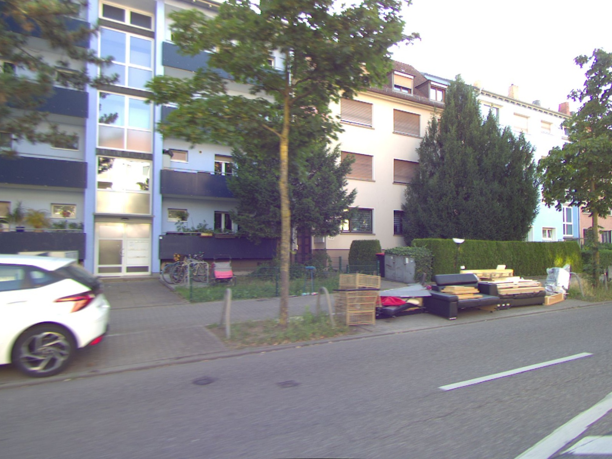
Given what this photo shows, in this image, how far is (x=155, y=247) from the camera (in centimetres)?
1665

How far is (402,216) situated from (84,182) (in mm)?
17151

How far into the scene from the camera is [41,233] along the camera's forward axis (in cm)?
1479

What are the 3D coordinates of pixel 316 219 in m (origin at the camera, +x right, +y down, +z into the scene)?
(0.40, -0.36, 13.89)

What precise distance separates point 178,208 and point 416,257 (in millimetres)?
11353

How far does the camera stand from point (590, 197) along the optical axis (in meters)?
11.9

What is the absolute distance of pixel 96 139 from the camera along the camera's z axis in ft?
55.2

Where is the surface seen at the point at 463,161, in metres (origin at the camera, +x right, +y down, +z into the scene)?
(8.11, -3.36, 19.09)

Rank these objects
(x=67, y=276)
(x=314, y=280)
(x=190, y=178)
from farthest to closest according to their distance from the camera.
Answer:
(x=190, y=178) → (x=314, y=280) → (x=67, y=276)

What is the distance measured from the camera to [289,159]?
27.7 ft

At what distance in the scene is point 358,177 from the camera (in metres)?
21.5

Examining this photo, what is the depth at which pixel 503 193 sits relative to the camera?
18.8m

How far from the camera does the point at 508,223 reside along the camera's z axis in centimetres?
1874

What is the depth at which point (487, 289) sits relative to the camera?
30.5 feet

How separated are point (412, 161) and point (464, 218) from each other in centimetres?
650

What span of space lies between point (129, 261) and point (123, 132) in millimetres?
5527

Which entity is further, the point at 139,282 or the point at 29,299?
the point at 139,282

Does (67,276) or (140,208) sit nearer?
(67,276)

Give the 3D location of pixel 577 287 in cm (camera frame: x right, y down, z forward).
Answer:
(854, 176, 1149)

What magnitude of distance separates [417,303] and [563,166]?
8.55 metres

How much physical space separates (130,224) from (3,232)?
4.38 m

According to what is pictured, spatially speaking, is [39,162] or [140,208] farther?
[140,208]

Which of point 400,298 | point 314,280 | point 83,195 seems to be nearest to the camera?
point 400,298
